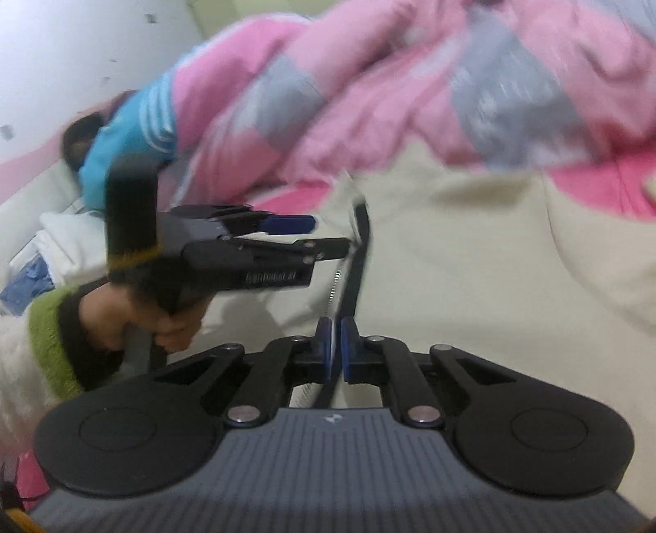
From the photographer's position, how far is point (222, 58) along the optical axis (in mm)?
473

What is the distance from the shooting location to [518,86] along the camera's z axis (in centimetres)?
26.9

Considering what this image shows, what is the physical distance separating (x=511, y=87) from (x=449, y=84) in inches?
3.81

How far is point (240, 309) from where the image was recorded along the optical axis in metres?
0.297

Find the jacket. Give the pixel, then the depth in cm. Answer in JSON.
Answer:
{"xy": [472, 267], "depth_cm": 21.8}

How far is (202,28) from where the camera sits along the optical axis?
1.615 metres

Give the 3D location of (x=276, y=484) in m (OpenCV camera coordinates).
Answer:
(-0.009, 0.037, 0.039)

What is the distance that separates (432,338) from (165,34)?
2.279 m

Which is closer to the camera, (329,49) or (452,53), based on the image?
(452,53)

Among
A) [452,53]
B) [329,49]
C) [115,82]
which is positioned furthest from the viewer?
[115,82]

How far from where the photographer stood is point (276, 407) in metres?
0.061

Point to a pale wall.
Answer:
[82, 49]

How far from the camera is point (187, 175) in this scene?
1.744 ft

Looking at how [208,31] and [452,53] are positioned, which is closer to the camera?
[452,53]

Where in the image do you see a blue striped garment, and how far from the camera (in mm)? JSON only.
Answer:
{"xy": [131, 135], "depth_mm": 471}

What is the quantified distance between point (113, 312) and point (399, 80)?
0.490 meters

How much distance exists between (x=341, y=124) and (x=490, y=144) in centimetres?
23.7

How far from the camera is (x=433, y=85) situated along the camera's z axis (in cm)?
36.8

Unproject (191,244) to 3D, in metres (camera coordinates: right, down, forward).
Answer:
(-0.099, -0.008, 0.198)

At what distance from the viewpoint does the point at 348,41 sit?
0.454 meters
